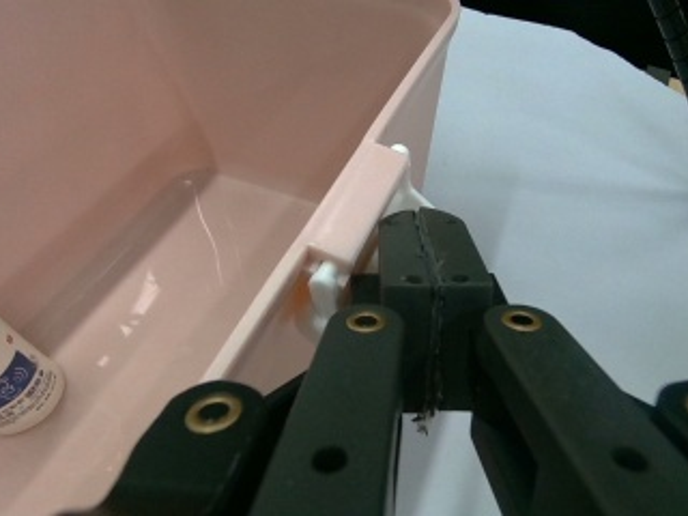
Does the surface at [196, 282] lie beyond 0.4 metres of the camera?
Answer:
no
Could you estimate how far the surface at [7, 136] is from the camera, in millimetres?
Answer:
193
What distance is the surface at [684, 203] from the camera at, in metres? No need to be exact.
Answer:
0.27
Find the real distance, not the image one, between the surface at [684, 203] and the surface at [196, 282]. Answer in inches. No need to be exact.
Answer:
11
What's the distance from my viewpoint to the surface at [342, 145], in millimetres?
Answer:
226
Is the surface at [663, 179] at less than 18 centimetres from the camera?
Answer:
no
